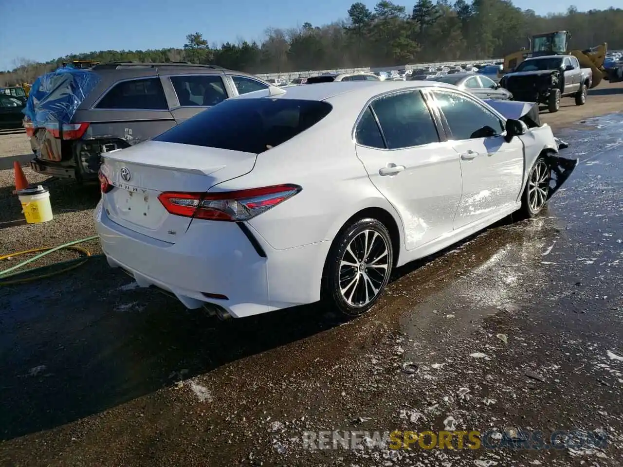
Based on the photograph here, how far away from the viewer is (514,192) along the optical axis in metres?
5.26

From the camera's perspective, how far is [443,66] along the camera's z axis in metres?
57.9

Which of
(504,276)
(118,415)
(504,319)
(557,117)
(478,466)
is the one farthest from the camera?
(557,117)

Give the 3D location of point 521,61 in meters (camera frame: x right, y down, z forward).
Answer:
(12.15, -10.00, 29.27)

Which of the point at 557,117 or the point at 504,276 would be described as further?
the point at 557,117

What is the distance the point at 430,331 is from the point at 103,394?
210 cm

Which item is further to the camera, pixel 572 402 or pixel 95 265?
pixel 95 265

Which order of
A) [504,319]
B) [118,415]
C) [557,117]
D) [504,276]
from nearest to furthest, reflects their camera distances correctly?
1. [118,415]
2. [504,319]
3. [504,276]
4. [557,117]

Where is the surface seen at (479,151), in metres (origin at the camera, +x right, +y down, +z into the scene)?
(1.52, -0.74, 4.55)

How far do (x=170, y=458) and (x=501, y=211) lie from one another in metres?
3.95

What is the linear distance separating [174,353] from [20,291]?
191cm

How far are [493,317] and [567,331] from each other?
0.48 m

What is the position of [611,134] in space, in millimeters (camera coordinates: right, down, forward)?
(7469, -2465, 12562)

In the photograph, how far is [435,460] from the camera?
232 centimetres

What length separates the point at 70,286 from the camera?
4.39m

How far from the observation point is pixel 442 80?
48.1 feet

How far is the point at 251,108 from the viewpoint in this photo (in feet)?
12.8

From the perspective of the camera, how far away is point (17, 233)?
19.6 ft

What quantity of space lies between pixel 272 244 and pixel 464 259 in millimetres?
2472

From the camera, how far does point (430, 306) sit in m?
3.83

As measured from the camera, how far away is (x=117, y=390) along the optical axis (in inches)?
116

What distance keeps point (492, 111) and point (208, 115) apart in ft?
9.23

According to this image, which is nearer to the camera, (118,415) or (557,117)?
(118,415)
